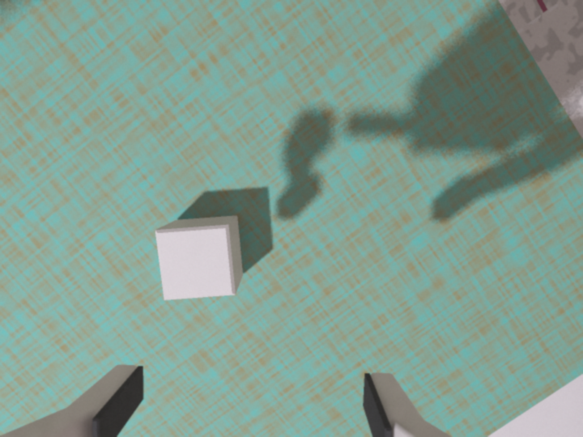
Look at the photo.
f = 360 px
pixel (559, 260) vs the block at pixel (200, 257), which is further away -> Pixel (559, 260)
From where this photo was taken, how far away is pixel (57, 95)? -> 17.1 cm
Distance between pixel (205, 200) and the block at pixel (200, 257) please -> 3.8 cm
I'd like to know which is nearer the camera: pixel (483, 400) or pixel (231, 73). -> Pixel (231, 73)
Camera distance of pixel (513, 260)? -> 18.8 cm
Camera-to-pixel (205, 200) range? -> 18.0 cm
Let me check the distance from pixel (57, 95) to pixel (513, 260). -> 24.3 cm
